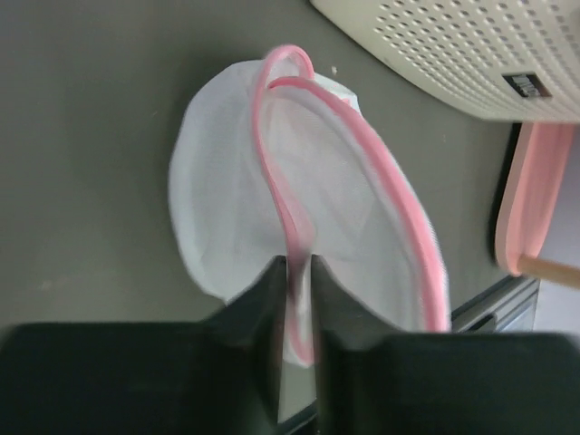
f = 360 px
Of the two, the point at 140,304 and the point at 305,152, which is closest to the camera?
The point at 305,152.

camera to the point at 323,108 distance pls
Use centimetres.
~13.4 centimetres.

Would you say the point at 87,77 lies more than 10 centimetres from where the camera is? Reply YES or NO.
YES.

